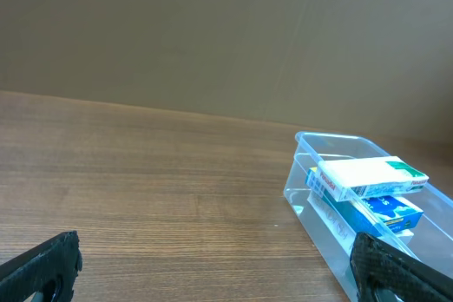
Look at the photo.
Input: In order to align with the container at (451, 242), should the arm translate left or right?
Output: Right.
Input: Along the gripper's forward direction, how far do the fingertips have left to the container?
Output: Around 6.2 inches.
